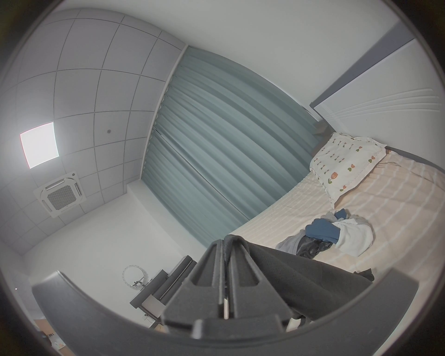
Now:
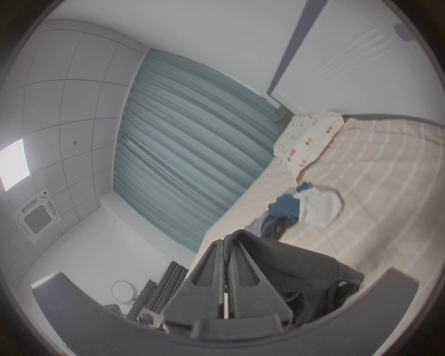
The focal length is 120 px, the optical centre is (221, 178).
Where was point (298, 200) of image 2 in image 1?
[339, 229]
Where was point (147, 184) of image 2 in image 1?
[176, 179]
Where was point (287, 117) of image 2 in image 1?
[327, 132]
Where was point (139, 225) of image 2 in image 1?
[162, 216]
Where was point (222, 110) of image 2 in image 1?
[260, 116]
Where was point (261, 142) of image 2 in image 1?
[296, 153]
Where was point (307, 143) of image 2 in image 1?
[350, 169]
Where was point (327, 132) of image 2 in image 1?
[370, 161]
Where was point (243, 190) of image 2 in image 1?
[273, 200]
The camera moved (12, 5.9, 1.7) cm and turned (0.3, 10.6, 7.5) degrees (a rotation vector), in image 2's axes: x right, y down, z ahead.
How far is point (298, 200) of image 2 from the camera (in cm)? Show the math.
In image 1: (339, 229)
Lens distortion: too large to triangulate
Depth ≈ 37.7 cm
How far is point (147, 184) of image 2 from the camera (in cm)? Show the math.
In image 1: (176, 179)
Lens distortion: too large to triangulate
Depth ≈ 213.3 cm
